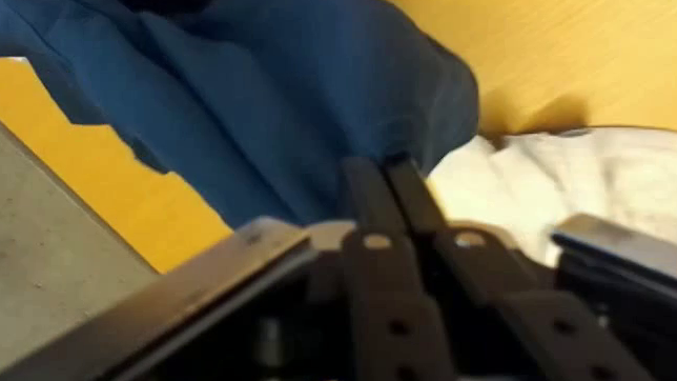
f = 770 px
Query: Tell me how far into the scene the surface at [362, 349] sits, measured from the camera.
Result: 96 mm
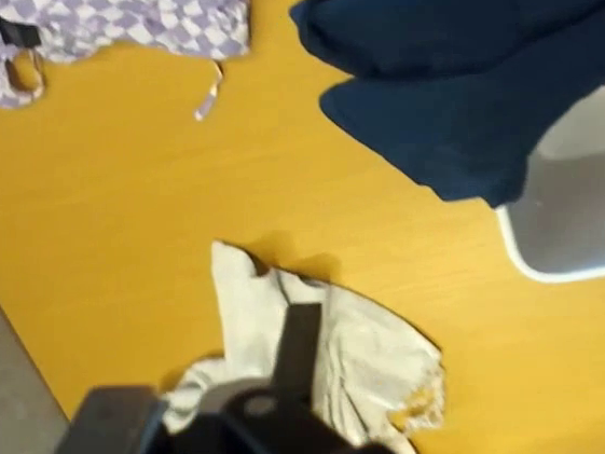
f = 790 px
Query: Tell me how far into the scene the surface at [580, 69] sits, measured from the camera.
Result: 406 mm
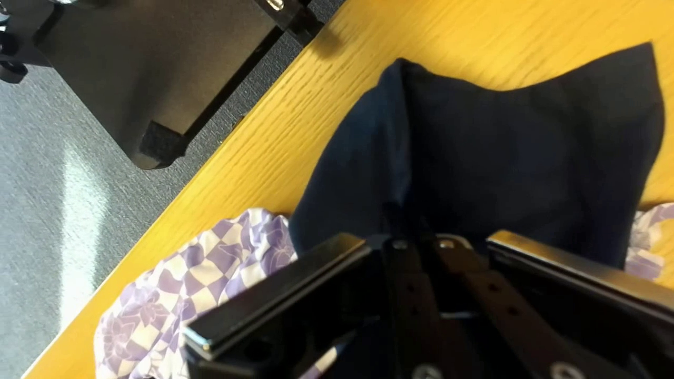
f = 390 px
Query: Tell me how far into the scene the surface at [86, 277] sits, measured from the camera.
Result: 1312 mm
